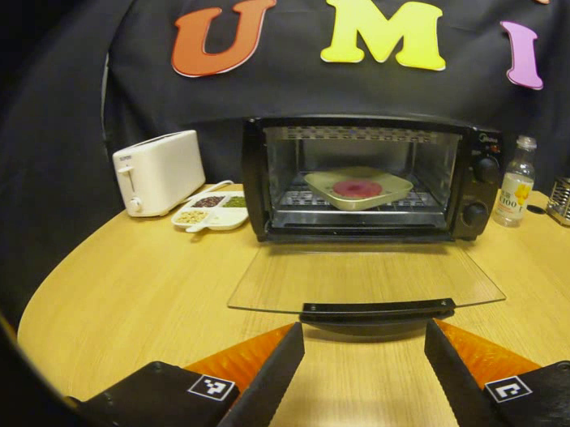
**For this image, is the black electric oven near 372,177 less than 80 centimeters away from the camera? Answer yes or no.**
yes

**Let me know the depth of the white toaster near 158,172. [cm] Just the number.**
47.1

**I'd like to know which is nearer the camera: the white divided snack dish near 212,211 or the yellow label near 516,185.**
yellow label

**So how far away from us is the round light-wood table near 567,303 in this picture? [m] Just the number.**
0.148

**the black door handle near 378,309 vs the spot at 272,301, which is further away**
spot at 272,301

